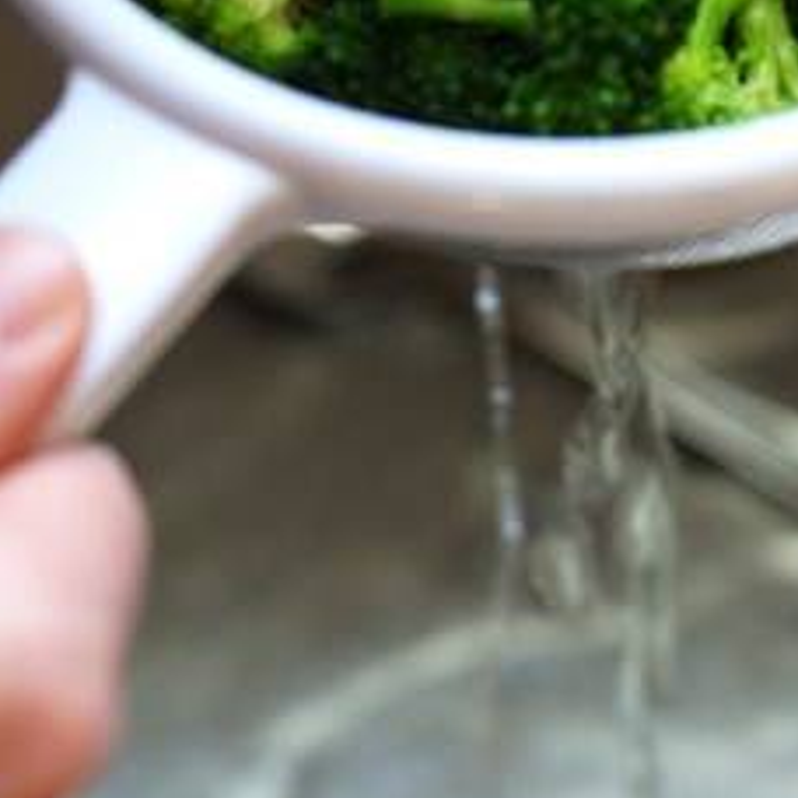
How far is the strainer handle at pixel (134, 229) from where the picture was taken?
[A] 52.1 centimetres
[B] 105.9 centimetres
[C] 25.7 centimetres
A
